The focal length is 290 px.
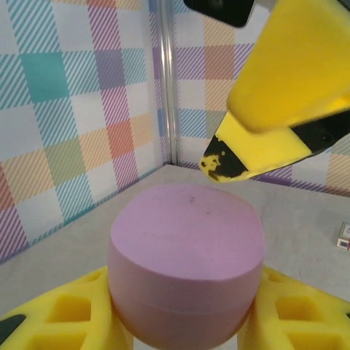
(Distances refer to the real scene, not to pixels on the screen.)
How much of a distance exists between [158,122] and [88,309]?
85.7 centimetres

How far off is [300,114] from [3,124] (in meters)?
0.56

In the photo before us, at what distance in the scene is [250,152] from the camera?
6.17 inches

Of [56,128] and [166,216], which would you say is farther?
[56,128]

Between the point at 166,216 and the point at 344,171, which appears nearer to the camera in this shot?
the point at 166,216

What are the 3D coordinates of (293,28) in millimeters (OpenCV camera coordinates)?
(29, -37, 70)

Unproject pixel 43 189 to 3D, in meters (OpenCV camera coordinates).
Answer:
(-0.271, 0.031, 0.595)

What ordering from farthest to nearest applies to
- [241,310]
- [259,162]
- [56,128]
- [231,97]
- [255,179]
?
[255,179] → [56,128] → [259,162] → [231,97] → [241,310]

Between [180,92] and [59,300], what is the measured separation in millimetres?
865

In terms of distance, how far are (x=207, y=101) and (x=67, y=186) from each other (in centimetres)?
46.1

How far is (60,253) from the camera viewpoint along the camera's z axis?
53.2 cm

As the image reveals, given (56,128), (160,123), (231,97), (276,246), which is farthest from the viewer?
(160,123)

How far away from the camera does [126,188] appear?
31.97 inches

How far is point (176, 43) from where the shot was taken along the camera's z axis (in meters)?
0.83

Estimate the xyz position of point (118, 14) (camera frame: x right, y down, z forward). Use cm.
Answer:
(-13.7, -38.7, 68.8)

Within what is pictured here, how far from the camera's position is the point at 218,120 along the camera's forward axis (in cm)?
84.8

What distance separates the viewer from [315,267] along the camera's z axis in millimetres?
450

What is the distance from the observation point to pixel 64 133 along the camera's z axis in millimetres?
618

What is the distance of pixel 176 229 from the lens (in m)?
0.07

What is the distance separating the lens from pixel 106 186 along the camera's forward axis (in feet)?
2.45

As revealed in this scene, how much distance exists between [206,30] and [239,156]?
0.72m

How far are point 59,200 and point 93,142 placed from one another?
157 millimetres

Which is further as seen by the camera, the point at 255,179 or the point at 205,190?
the point at 255,179
